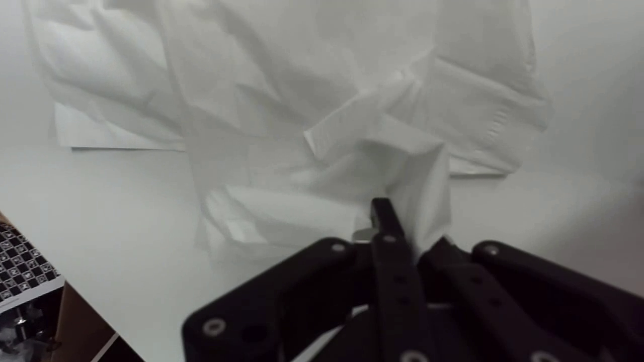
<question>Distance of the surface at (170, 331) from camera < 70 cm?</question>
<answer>yes</answer>
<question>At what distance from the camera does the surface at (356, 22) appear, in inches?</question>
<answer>7.1 in.</answer>
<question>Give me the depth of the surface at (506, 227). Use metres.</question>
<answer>That's 0.226 m.</answer>
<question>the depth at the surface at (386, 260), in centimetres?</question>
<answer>It's 10.8 cm away.</answer>
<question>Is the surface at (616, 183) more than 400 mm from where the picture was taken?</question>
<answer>no</answer>
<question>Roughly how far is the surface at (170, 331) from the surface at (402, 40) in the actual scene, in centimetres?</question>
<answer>Approximately 31.4 cm.</answer>
